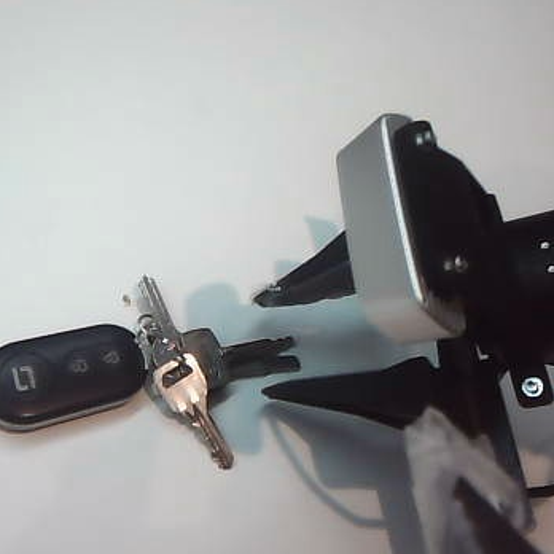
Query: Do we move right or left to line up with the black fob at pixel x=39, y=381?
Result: Left.
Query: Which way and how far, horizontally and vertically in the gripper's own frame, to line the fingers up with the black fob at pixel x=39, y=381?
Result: 2 inches to the left / 5 inches down.
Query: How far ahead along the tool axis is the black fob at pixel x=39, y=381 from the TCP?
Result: 6 inches.
